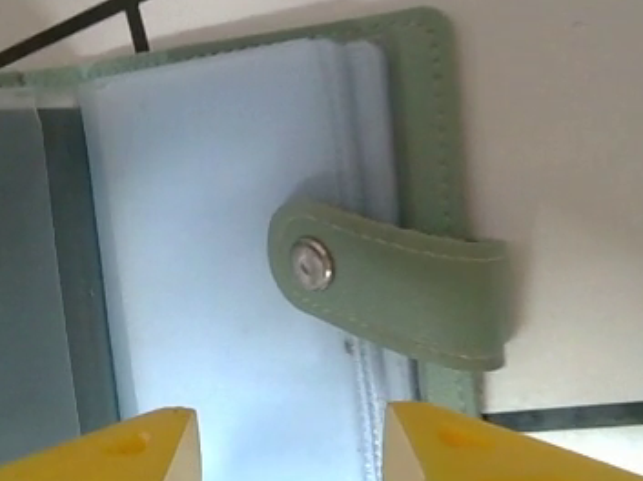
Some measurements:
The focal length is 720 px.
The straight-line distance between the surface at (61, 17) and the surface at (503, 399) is 0.13 meters.
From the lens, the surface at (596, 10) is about 0.11 meters away.
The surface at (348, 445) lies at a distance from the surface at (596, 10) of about 0.09 meters.
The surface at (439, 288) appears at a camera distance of 0.12 meters.
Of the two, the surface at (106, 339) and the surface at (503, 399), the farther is the surface at (106, 339).
